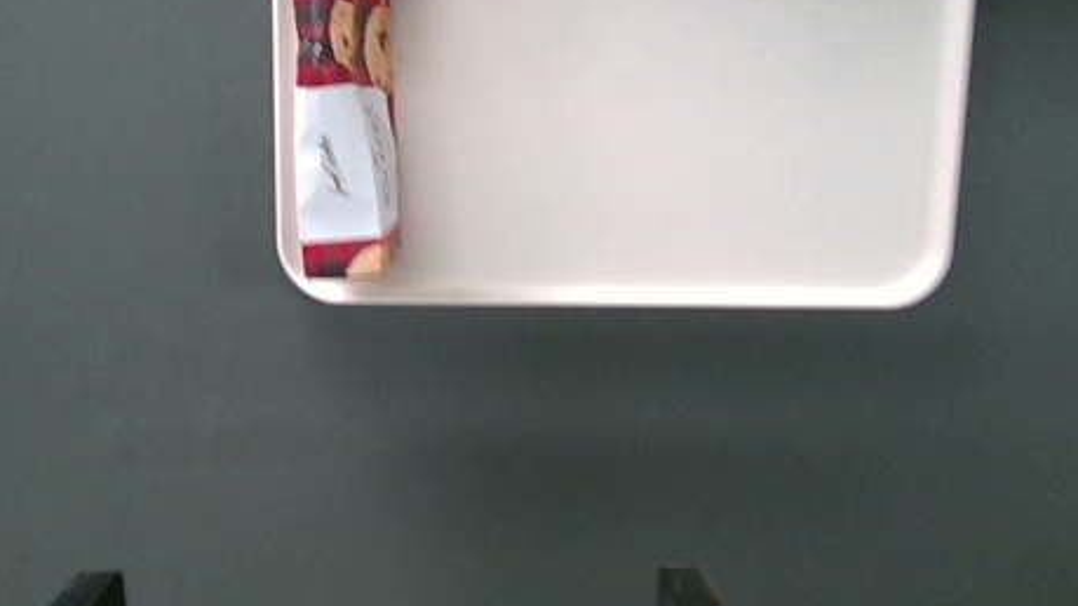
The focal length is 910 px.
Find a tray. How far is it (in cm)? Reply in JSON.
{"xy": [682, 57], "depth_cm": 48.6}
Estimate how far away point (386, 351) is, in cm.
51.5
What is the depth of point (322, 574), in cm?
53.8
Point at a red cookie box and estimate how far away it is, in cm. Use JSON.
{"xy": [341, 15], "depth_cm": 40.4}
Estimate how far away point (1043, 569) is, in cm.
53.7
